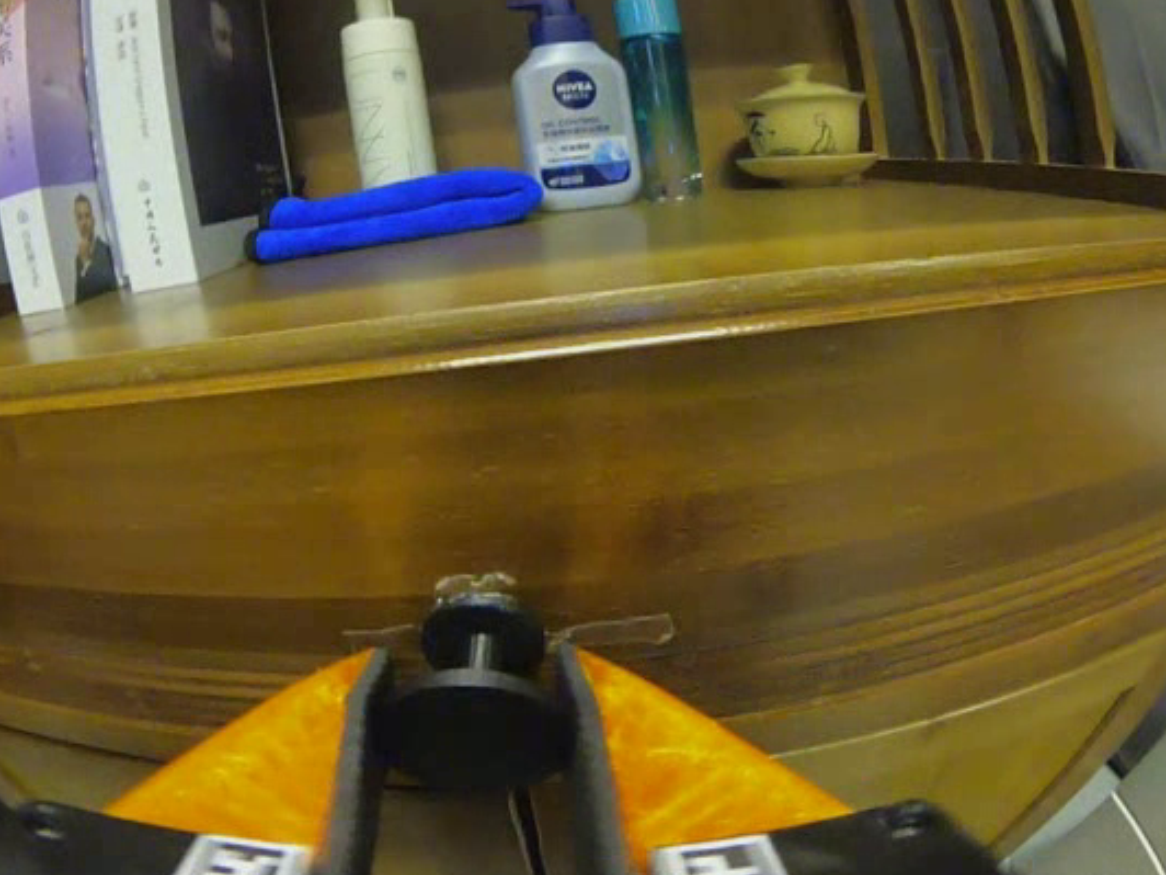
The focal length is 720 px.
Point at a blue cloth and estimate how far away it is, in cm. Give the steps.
Position in the image: (417, 218)
Endpoints: (250, 237), (540, 187)
Span in the image = √((540 − 250)² + (237 − 187)²) = 294 px
Actual span ≈ 13.3 cm
Distance = focal length × actual span ÷ span in the image = 720 × 13.3 ÷ 294 = 32.6 cm
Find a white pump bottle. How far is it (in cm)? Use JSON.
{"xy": [389, 108], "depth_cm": 35.0}
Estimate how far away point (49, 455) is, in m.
0.150
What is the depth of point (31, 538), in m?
0.158
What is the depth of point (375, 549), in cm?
14.8
